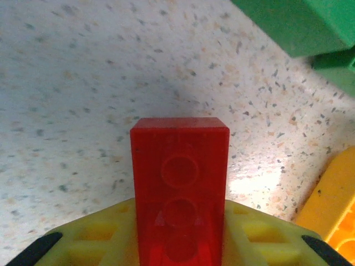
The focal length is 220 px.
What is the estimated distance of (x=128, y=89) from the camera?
9.4cm

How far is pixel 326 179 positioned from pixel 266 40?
70mm

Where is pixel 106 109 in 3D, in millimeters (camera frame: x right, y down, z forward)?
(-31, -10, 96)

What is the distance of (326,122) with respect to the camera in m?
0.102

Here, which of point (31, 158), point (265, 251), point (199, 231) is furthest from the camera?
point (31, 158)

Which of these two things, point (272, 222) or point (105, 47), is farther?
point (105, 47)

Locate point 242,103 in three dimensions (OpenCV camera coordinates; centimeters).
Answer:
(3.0, -1.3, 9.8)

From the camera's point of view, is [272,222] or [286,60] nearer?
[272,222]

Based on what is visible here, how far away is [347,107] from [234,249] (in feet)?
0.289

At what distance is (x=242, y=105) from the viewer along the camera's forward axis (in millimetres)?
98

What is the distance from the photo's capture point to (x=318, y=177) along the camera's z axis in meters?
0.109

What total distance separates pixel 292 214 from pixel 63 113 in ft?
0.408

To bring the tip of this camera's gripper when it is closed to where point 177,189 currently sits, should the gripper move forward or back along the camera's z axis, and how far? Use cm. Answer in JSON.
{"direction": "back", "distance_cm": 1.9}

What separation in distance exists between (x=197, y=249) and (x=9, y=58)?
0.108 m

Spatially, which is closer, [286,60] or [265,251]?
[265,251]

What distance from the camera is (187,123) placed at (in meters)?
0.078

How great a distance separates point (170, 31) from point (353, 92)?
8.2 centimetres

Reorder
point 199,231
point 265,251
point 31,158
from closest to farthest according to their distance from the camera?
point 265,251
point 199,231
point 31,158

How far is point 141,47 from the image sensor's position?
3.57 inches

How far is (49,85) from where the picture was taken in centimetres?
9.2

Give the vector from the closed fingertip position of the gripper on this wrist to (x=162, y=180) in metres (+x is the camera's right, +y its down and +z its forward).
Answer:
(-0.006, -0.018, -0.020)

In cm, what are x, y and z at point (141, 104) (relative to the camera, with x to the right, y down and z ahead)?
(-1.6, -1.3, 9.6)

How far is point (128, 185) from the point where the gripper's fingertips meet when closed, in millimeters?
29

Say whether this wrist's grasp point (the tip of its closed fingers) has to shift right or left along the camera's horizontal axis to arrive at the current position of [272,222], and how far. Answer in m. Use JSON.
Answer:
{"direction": "right", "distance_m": 0.029}

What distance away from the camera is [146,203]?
0.075m

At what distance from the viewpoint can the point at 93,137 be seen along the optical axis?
0.098m
